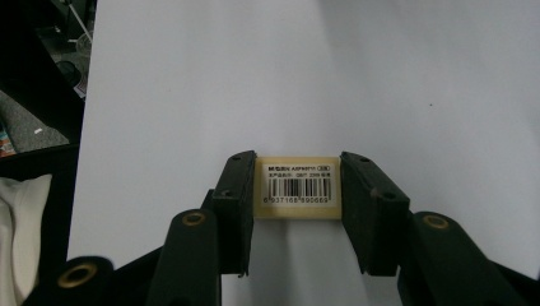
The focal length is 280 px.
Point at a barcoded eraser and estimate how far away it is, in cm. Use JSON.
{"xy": [297, 188], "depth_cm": 10.2}
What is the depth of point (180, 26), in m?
0.147
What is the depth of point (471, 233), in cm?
10.5
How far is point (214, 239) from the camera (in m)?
0.061
